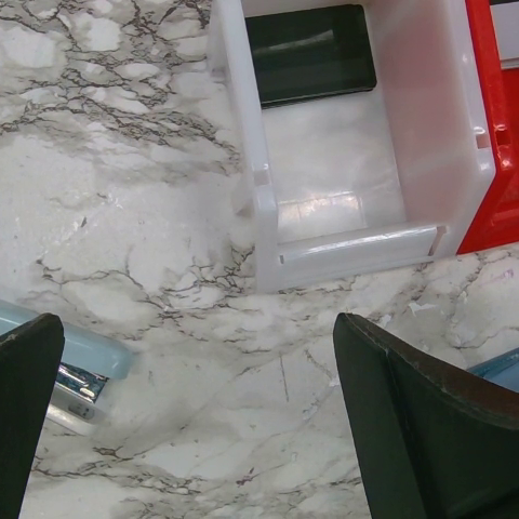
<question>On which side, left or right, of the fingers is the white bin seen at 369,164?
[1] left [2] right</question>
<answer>2</answer>
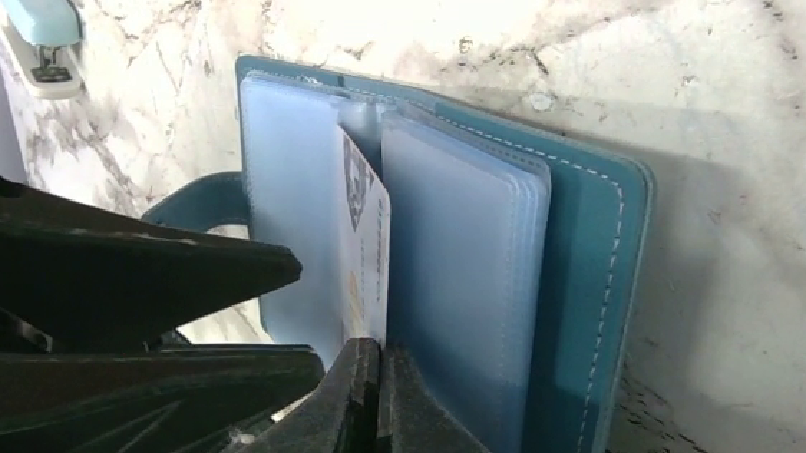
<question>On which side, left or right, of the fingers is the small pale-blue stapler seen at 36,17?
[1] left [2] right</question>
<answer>1</answer>
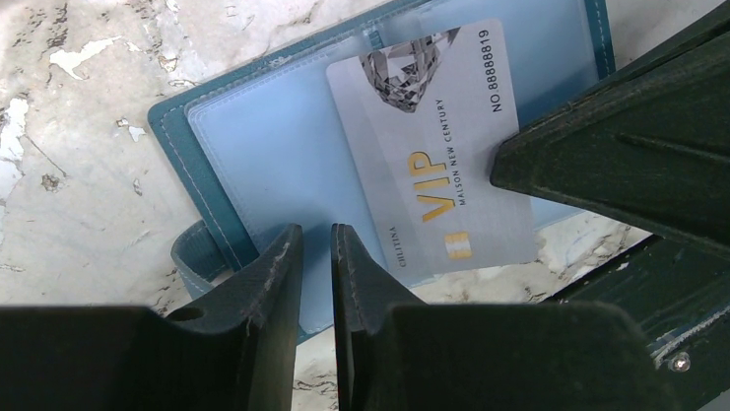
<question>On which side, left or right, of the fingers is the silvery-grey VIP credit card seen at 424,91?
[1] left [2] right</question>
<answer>2</answer>
